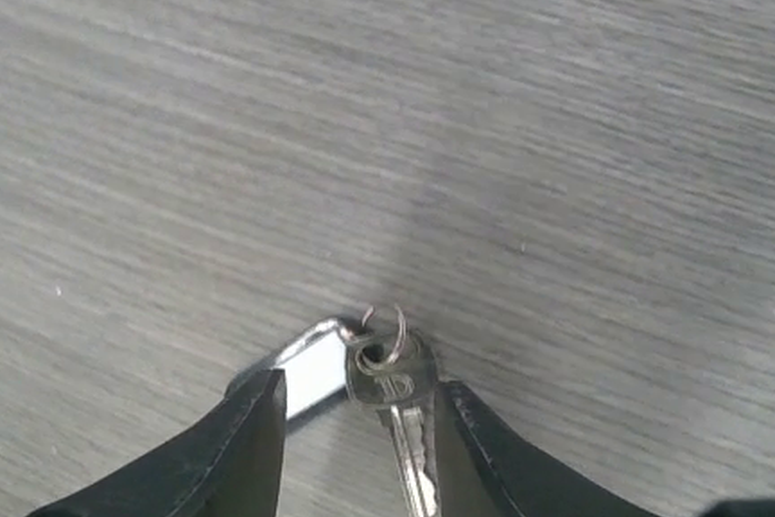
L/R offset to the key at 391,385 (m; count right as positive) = 0.01
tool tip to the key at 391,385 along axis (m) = 0.02
